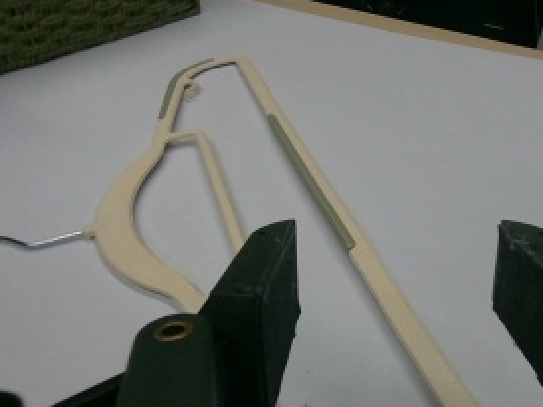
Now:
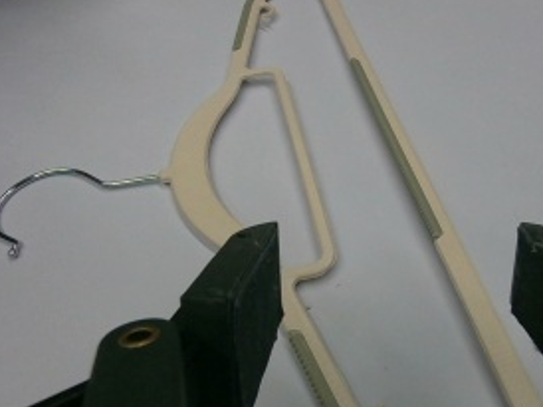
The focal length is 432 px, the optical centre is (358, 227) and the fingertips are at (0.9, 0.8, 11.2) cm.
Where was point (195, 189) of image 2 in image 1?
[121, 239]
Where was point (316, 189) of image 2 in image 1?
[237, 226]
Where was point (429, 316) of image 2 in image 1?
[349, 318]
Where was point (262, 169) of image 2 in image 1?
[187, 216]
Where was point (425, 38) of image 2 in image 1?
[336, 93]
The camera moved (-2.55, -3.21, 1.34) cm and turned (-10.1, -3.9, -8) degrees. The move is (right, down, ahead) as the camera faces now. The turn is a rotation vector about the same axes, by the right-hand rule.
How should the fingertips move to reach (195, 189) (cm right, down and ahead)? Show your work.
Same point in image 1: (121, 239)
Lens distortion: small
With the camera's turn undone = (121, 239) rotated by (10.1, 3.9, 8) degrees = (160, 133)
Parallax in y = 133 − 189 = -56 px
Pixels from centre = 133 − 227 = -94 px
Depth = (focal length × move down − pixels from centre × move ahead) / parallax = (432 × (-3.21) − (-94) × 1.34) / (-56) = (-1386.72 − (-125.96)) / (-56) = -1260.76 / (-56) = 22.5 cm
Right of the camera = (x − centre x) × depth / focal length = (195 − 358) × 22.5 / 432 = -8.5 cm
Down from the camera = (y − centre y) × depth / focal length = (189 − 227) × 22.5 / 432 = -2.0 cm
Offset = (right, down, depth) − fingertips = (-8.5, -2.0, 22.5) − (0.9, 0.8, 11.2) = (-9.4, -2.8, 11.3) cm
Between the fingers? no
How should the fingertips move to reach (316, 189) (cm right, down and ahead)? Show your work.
Same point in image 1: (237, 226)
Lens distortion: small
With the camera's turn undone = (237, 226) rotated by (10.1, 3.9, 8) degrees = (273, 135)
Parallax in y = 135 − 189 = -54 px
Pixels from centre = 135 − 227 = -92 px
Depth = (focal length × move down − pixels from centre × move ahead) / parallax = (432 × (-3.21) − (-92) × 1.34) / (-54) = (-1386.72 − (-123.28)) / (-54) = -1263.44 / (-54) = 23.4 cm
Right of the camera = (x − centre x) × depth / focal length = (316 − 358) × 23.4 / 432 = -2.3 cm
Down from the camera = (y − centre y) × depth / focal length = (189 − 227) × 23.4 / 432 = -2.1 cm
Offset = (right, down, depth) − fingertips = (-2.3, -2.1, 23.4) − (0.9, 0.8, 11.2) = (-3.2, -2.9, 12.2) cm
Between the fingers? no
